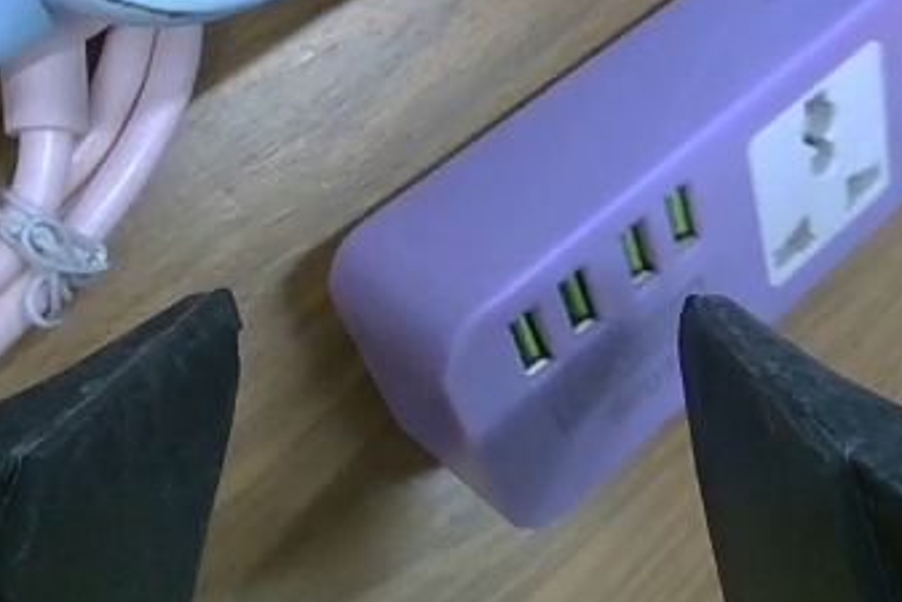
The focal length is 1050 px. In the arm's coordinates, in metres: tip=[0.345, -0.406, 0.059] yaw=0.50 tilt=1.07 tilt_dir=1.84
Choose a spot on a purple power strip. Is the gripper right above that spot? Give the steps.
Purple power strip: at (774, 111)
Where the gripper would land: (458, 313)
Offset right in the picture ~ 0.050 m
Offset up in the picture ~ 0.032 m
Picture right, in the arm's axes = (cos(yaw), sin(yaw)) = (cos(0.50), sin(0.50)) = (0.878, 0.479)
Picture up, in the arm's axes = (-sin(yaw), cos(yaw)) = (-0.479, 0.878)
Move = offset right * picture right + offset up * picture up = 0.050 * (0.878, 0.479) + 0.032 * (-0.479, 0.878) = (0.029, 0.052) m
New position = tip + move = (0.345, -0.406) + (0.029, 0.052) = (0.374, -0.354) m
Length of the move = sqrt(0.029**2 + 0.052**2) = 0.060 m
Lined up (within 0.02 m)? 0.060 >= 0.02, so no
